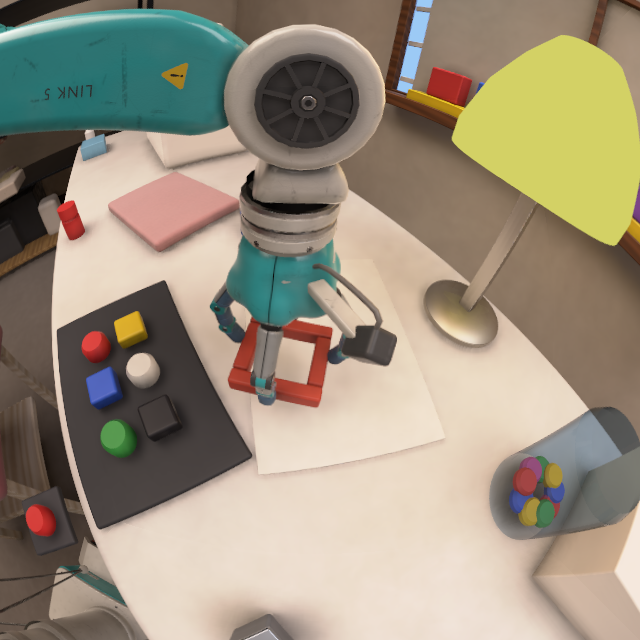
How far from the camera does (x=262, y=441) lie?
0.964ft

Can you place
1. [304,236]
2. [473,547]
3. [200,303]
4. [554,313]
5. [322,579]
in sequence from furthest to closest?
[554,313] > [200,303] > [473,547] > [322,579] > [304,236]

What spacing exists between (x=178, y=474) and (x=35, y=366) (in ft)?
4.96

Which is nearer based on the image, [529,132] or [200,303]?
[529,132]

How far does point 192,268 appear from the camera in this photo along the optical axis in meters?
0.45

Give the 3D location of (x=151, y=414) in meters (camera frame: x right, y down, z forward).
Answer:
(-0.177, 0.099, 0.267)

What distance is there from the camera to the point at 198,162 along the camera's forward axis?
0.72 meters

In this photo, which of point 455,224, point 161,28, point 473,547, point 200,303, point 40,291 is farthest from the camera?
point 40,291

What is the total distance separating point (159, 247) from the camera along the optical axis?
45.1 cm

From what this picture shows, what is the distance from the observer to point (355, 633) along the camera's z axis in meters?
0.17

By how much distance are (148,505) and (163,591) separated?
0.09 meters

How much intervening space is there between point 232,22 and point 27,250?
2614 mm

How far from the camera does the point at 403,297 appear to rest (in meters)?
0.46

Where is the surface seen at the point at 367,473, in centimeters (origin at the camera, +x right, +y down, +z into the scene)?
(5.1, 16.4, 28.7)

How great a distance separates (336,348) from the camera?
271 millimetres

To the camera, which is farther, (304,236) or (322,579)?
(322,579)

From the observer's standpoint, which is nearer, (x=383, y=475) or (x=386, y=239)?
(x=383, y=475)

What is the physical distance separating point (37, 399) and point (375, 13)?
2438 mm

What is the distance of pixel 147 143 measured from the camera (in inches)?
33.15

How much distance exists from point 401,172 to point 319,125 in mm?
1402

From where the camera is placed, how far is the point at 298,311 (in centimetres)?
18.8

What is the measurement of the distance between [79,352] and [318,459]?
0.34 m

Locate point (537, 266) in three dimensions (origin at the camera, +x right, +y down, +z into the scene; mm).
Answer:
(837, -206, 921)
